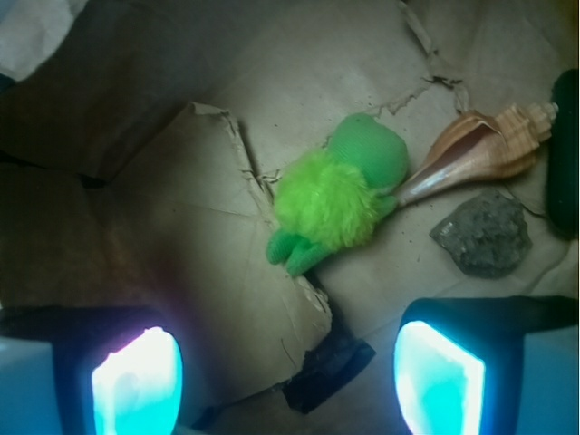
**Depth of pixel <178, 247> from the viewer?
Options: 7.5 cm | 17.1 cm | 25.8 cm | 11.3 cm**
17.1 cm

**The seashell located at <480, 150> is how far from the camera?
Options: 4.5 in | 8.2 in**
4.5 in

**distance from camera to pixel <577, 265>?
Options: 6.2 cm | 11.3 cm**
11.3 cm

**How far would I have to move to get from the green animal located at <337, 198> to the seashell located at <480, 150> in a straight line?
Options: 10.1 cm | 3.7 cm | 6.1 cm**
6.1 cm

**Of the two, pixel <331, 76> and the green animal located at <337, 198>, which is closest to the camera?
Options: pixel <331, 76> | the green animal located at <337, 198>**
the green animal located at <337, 198>

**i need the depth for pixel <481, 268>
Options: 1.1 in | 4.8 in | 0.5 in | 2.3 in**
4.8 in

